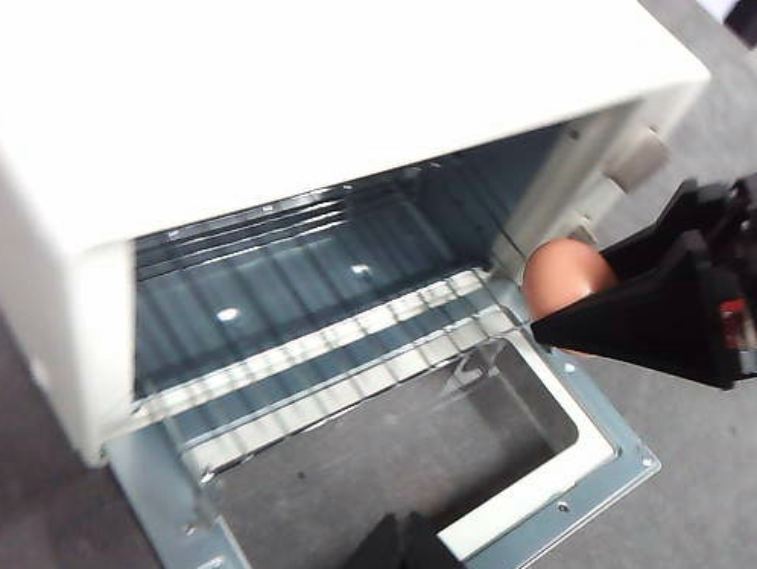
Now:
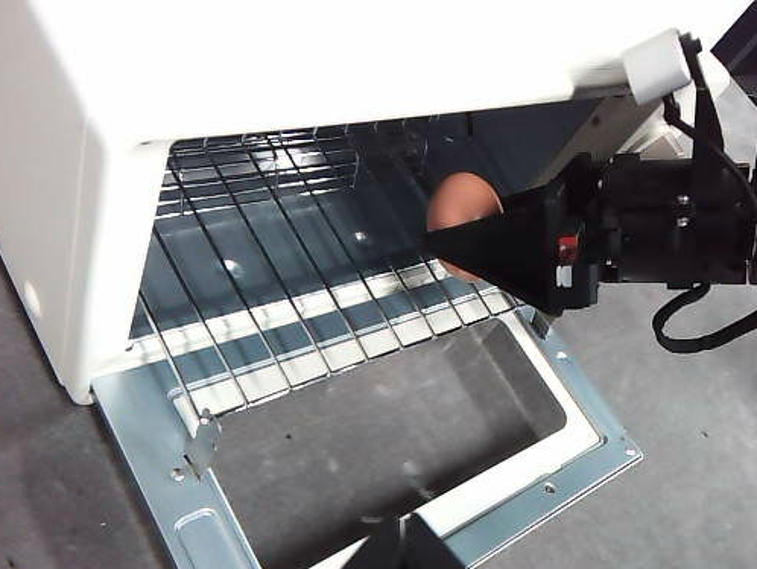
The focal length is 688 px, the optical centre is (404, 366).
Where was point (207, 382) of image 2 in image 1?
[213, 434]
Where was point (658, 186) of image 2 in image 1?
moved
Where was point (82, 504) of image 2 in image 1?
[106, 560]
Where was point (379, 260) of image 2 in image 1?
[377, 292]
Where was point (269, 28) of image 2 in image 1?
[220, 110]
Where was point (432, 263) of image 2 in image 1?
[430, 291]
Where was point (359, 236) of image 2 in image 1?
[356, 270]
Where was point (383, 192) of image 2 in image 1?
[382, 221]
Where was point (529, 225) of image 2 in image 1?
moved
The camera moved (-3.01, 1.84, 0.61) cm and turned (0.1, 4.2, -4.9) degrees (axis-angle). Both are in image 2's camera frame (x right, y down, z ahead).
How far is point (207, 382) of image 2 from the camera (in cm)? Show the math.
Match in image 1: (213, 434)
Lens distortion: small
With the camera's turn undone = (213, 434) rotated by (-0.1, -4.2, 4.9) degrees = (152, 418)
Disparity in x = 152 - 207 = -55 px
Pixels from centre = 152 - 404 = -252 px
Depth = (focal length × move right - pixels from centre × move ahead) / disparity = (688 × (-3.01) - (-252) × 0.61) / (-55) = (-2070.88 - (-153.72)) / (-55) = -1917.16 / (-55) = 34.9 cm
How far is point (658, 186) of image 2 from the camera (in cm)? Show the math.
Match in image 1: it moved, so can't triangulate
Estimated depth ≈ 31.8 cm
